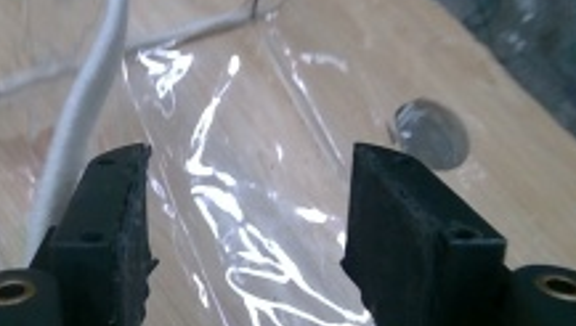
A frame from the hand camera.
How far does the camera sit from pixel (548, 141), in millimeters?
391
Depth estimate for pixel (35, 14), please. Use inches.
12.7
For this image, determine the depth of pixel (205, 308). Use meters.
0.282
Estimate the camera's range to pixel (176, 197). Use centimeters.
30.2
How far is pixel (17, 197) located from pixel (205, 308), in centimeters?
11.0
